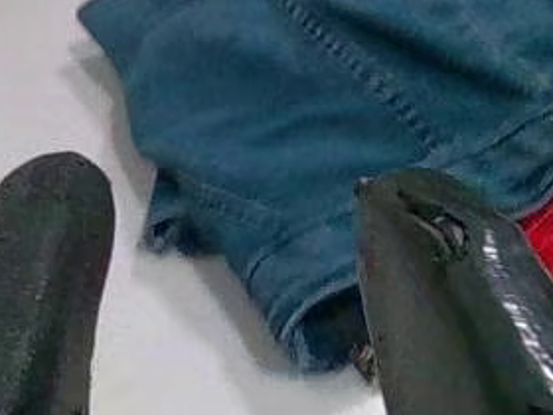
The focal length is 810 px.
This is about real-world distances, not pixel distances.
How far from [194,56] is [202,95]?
0.03m

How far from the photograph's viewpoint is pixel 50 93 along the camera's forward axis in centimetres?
51.3

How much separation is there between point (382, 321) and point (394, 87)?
25.6 cm

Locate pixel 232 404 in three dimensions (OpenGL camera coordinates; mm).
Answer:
(-16, -70, -297)

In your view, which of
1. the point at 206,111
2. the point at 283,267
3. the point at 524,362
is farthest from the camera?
the point at 206,111

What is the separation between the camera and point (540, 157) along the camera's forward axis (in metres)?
0.31

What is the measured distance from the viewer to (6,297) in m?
0.07

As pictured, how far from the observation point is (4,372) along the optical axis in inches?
2.39

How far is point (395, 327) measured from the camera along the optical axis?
92 mm

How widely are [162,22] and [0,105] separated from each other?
0.447 ft

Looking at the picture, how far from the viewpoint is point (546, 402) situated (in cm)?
6.6

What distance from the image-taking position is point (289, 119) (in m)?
0.36

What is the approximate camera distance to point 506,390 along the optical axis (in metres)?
0.07

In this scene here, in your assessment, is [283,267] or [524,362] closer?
[524,362]

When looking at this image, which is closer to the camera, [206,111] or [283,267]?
[283,267]

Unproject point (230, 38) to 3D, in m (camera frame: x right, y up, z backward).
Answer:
(-0.023, 0.083, -0.395)

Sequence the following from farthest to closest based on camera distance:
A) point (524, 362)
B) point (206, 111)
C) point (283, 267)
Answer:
point (206, 111)
point (283, 267)
point (524, 362)

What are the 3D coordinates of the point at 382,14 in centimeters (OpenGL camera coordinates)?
(4.5, 8.2, -34.9)

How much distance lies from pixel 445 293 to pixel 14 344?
0.126 feet

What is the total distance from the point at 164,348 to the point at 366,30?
0.16 meters

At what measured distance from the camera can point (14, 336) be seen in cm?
6.4

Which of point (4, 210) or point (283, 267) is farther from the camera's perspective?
point (283, 267)

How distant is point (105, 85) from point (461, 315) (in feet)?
1.54
